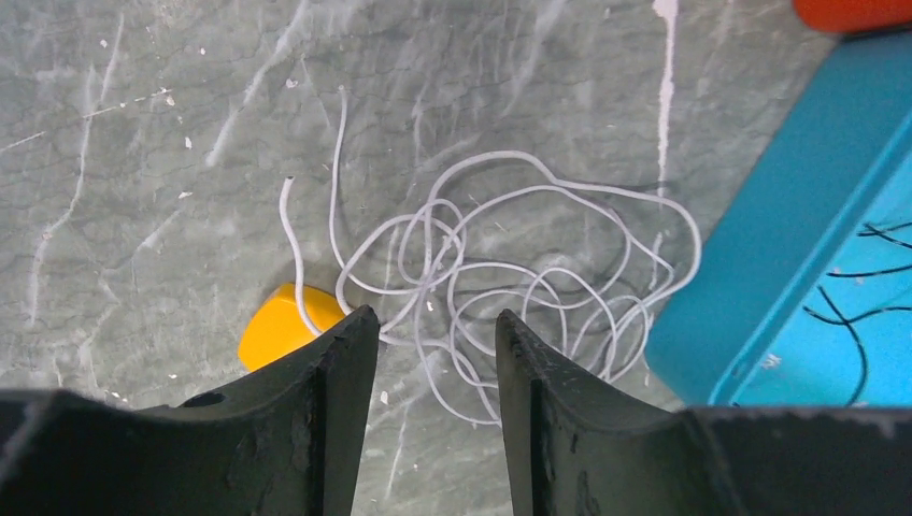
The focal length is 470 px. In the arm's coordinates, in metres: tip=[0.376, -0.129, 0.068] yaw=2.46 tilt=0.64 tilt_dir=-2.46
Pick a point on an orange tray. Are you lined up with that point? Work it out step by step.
Orange tray: pixel (869, 20)
Spot straight below the gripper: (421, 264)
Gap right in the image ≈ 0.173 m
Gap up in the image ≈ 0.101 m
Image right, in the arm's axes = (cos(yaw), sin(yaw)) = (cos(2.46), sin(2.46)) = (-0.777, 0.630)
Image up, in the arm's axes = (-sin(yaw), cos(yaw)) = (-0.630, -0.777)
Move = gap right * image right + gap up * image up = 0.173 * (-0.777, 0.630) + 0.101 * (-0.630, -0.777) = (-0.198, 0.031) m
Goal = tip + move = (0.376, -0.129) + (-0.198, 0.031) = (0.178, -0.098) m
Distance to move = sqrt((-0.198)^2 + 0.031^2) = 0.200 m
Lined up (within 0.02 m)? 0.200 >= 0.02, so no
